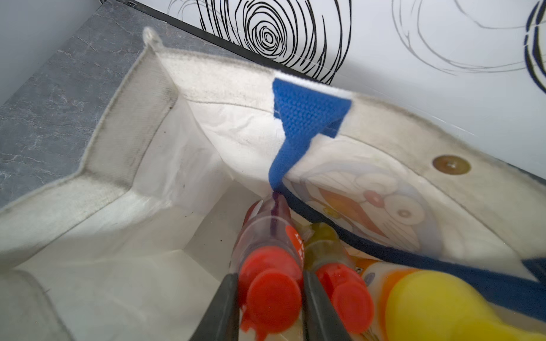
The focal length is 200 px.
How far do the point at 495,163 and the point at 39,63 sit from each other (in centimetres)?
73.6

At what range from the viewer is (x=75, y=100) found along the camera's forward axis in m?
0.36

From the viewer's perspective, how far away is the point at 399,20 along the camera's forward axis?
0.27 metres

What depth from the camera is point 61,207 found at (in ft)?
0.28

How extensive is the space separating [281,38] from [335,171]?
32.9cm

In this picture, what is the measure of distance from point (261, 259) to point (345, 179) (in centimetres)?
9.5

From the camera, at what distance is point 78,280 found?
0.11 m

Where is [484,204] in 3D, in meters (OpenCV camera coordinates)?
(0.100, 0.015, 0.097)

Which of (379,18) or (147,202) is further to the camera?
(379,18)

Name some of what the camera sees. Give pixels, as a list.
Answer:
- yellow-green bottle (324,248)

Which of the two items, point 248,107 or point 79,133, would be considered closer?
point 248,107

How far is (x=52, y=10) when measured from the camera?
1.359 feet

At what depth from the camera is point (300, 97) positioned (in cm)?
9.2

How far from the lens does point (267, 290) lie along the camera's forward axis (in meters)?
0.08

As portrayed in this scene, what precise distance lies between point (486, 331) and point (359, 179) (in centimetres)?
8.7

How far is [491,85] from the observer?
28.1 centimetres

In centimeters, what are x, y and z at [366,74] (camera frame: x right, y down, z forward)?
(16.5, -15.9, 35.6)

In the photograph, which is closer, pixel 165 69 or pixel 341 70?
pixel 165 69
